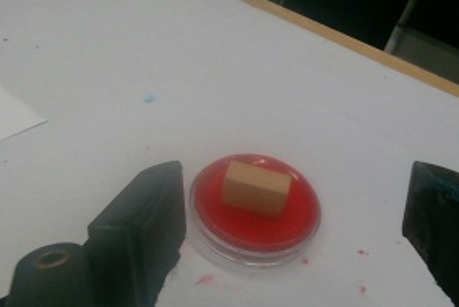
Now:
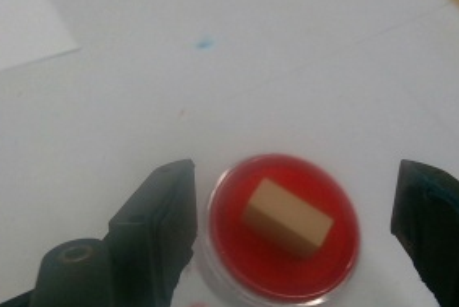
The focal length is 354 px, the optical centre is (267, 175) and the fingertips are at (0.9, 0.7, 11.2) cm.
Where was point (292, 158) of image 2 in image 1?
[247, 153]
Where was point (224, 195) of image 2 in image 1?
[203, 183]
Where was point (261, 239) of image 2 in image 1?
[242, 210]
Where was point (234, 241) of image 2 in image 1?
[221, 217]
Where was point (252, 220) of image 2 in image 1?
[230, 192]
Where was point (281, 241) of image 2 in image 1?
[257, 203]
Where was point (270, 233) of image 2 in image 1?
[247, 198]
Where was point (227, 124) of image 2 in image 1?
[187, 146]
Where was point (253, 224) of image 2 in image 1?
[232, 200]
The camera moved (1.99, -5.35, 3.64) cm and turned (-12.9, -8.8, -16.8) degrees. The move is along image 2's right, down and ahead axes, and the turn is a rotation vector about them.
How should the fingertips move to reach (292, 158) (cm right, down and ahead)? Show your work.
Same point in image 1: (247, 153)
Lens distortion: small
Corrected for the turn = (247, 153) rotated by (12.9, 8.8, 16.8) degrees = (321, 74)
Parallax in y = 74 − 158 = -84 px
Pixels from centre = 74 − 175 = -101 px
Depth = (focal length × move down − pixels from centre × move ahead) / parallax = (354 × (-5.35) − (-101) × 3.64) / (-84) = (-1893.9 − (-367.64)) / (-84) = -1526.26 / (-84) = 18.2 cm
Right of the camera = (x − centre x) × depth / focal length = (292 − 267) × 18.2 / 354 = 1.3 cm
Down from the camera = (y − centre y) × depth / focal length = (158 − 175) × 18.2 / 354 = -0.9 cm
Offset = (right, down, depth) − fingertips = (1.3, -0.9, 18.2) − (0.9, 0.7, 11.2) = (0.4, -1.6, 7.0) cm
Between the fingers? no
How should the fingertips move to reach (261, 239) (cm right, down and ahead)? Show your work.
Same point in image 1: (242, 210)
Lens distortion: small
Corrected for the turn = (242, 210) rotated by (12.9, 8.8, 16.8) degrees = (299, 130)
Parallax in y = 130 − 239 = -109 px
Pixels from centre = 130 − 175 = -45 px
Depth = (focal length × move down − pixels from centre × move ahead) / parallax = (354 × (-5.35) − (-45) × 3.64) / (-109) = (-1893.9 − (-163.8)) / (-109) = -1730.1 / (-109) = 15.9 cm
Right of the camera = (x − centre x) × depth / focal length = (261 − 267) × 15.9 / 354 = -0.3 cm
Down from the camera = (y − centre y) × depth / focal length = (239 − 175) × 15.9 / 354 = 2.9 cm
Offset = (right, down, depth) − fingertips = (-0.3, 2.9, 15.9) − (0.9, 0.7, 11.2) = (-1.2, 2.2, 4.7) cm
Between the fingers? no
